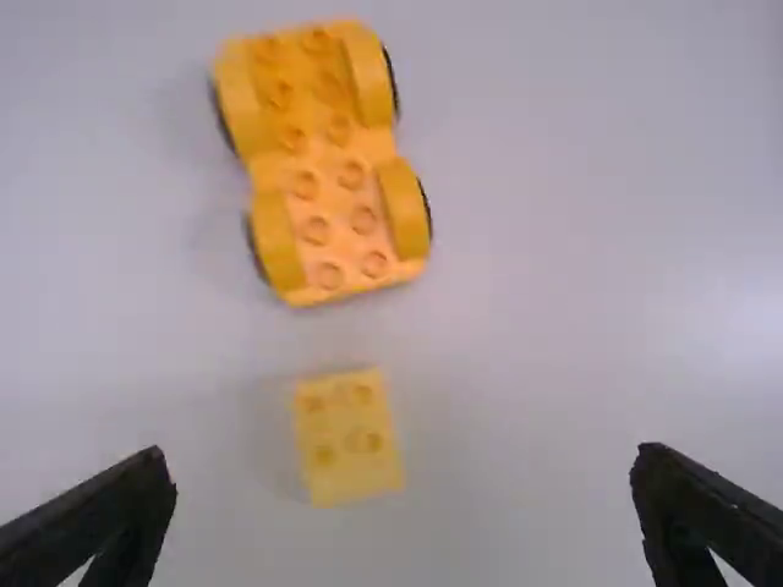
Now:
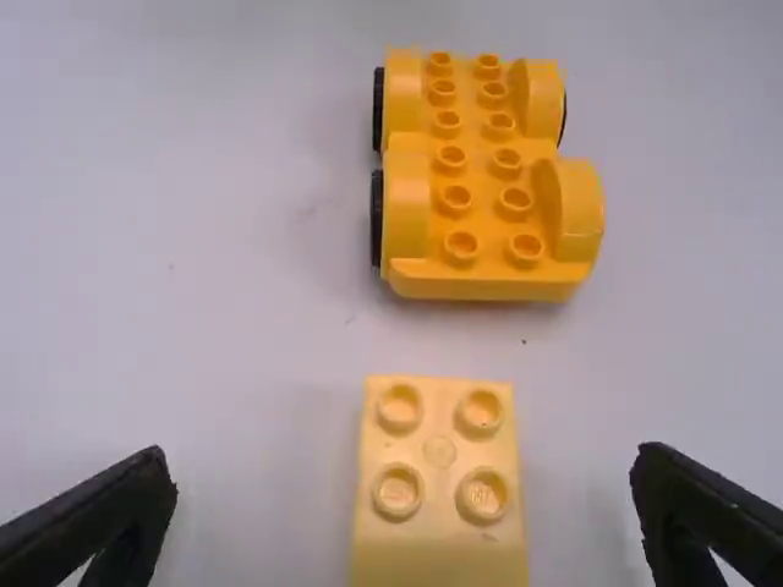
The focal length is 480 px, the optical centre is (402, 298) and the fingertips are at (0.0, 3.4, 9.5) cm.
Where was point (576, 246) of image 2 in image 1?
[412, 249]
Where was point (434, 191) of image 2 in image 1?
[299, 222]
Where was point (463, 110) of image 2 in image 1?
[302, 116]
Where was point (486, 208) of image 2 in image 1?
[343, 226]
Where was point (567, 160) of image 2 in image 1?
[397, 166]
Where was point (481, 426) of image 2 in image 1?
[364, 405]
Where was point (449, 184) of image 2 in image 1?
[308, 212]
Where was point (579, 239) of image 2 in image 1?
[413, 247]
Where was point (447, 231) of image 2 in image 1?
[316, 260]
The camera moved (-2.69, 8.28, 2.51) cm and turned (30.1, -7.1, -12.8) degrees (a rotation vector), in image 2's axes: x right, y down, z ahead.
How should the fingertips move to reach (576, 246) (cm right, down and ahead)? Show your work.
In image 1: (412, 249)
Lens distortion: small
Without the rotation = (412, 249) rotated by (-30.1, 7.1, 12.8) degrees = (458, 525)
Shift in y = 525 - 246 = 279 px
Pixels from centre = 525 - 298 = 227 px
Depth = (focal length × move down - pixels from centre × move ahead) / shift = (480 × 8.28 - 227 × 2.51) / 279 = (3974.4 - 569.77) / 279 = 3404.63 / 279 = 12.2 cm
Right of the camera = (x - centre x) × depth / focal length = (576 - 402) × 12.2 / 480 = 4.4 cm
Down from the camera = (y - centre y) × depth / focal length = (246 - 298) × 12.2 / 480 = -1.3 cm
From the fingertips = (right, down, depth) - fingertips = (4.4, -1.3, 12.2) - (0.0, 3.4, 9.5) = (4.4, -4.7, 2.7) cm
If I closed now, would that point be between the fingertips? no
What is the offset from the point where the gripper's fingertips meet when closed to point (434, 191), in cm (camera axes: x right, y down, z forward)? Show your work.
In image 1: (299, 222)
Lens distortion: small
Without the rotation = (299, 222) rotated by (-30.1, 7.1, 12.8) degrees = (348, 465)
Shift in y = 465 - 191 = 274 px
Pixels from centre = 465 - 298 = 167 px
Depth = (focal length × move down - pixels from centre × move ahead) / shift = (480 × 8.28 - 167 × 2.51) / 274 = (3974.4 - 419.17) / 274 = 3555.23 / 274 = 13.0 cm
Right of the camera = (x - centre x) × depth / focal length = (434 - 402) × 13.0 / 480 = 0.9 cm
Down from the camera = (y - centre y) × depth / focal length = (191 - 298) × 13.0 / 480 = -2.9 cm
From the fingertips = (right, down, depth) - fingertips = (0.9, -2.9, 13.0) - (0.0, 3.4, 9.5) = (0.9, -6.3, 3.5) cm
If I closed now, would that point be between the fingertips? no
